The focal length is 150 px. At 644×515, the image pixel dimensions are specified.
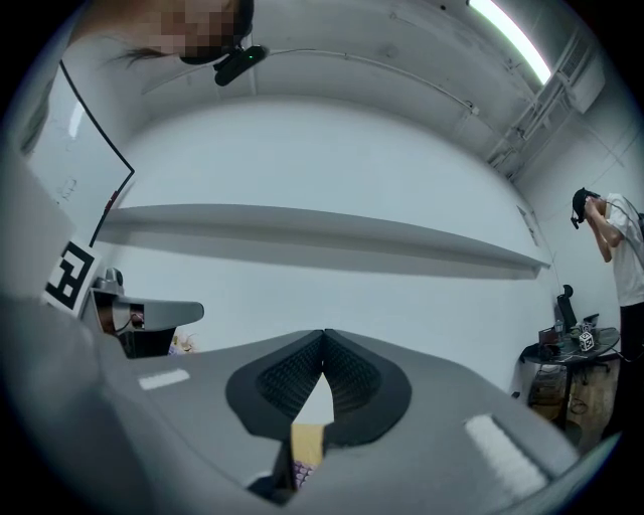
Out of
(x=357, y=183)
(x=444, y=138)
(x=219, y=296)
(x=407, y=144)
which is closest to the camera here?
(x=219, y=296)

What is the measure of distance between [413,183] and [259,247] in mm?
805

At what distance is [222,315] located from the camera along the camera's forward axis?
1.578 ft

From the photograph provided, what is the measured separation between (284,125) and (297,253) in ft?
2.869

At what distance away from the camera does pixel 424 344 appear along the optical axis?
0.515 metres

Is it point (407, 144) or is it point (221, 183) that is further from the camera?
point (407, 144)

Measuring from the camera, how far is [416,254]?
69.9 cm

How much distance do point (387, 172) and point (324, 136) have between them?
43.9cm

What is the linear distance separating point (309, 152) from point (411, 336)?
3.136 feet

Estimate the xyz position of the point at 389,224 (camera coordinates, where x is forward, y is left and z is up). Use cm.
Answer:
(56.3, -25.8, 11.7)

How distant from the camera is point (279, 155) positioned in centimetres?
63.9

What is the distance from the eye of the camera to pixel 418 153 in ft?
2.809

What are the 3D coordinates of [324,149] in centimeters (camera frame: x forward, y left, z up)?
(69.9, -0.2, 54.8)

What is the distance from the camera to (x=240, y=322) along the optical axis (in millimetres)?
482

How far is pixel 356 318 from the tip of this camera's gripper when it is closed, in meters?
0.492

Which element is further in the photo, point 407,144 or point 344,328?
point 407,144

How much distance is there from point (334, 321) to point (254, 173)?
680 millimetres

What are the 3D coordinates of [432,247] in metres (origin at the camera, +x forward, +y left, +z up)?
(0.713, -0.578, 0.035)

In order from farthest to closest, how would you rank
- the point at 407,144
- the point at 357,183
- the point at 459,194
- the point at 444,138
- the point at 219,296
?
the point at 444,138, the point at 407,144, the point at 459,194, the point at 357,183, the point at 219,296

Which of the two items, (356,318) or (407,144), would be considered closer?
(356,318)

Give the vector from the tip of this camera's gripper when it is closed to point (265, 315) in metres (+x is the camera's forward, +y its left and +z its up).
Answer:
(0.400, 0.205, -0.167)

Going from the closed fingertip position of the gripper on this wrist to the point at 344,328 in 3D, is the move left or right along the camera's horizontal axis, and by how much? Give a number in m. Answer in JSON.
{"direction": "right", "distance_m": 0.082}

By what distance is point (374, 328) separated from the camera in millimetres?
532

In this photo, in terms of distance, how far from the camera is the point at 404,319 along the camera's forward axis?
1.827ft

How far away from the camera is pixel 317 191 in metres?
0.556

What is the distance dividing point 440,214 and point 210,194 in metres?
1.007

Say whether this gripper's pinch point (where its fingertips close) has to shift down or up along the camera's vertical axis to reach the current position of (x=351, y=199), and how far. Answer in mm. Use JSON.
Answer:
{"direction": "up", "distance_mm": 264}
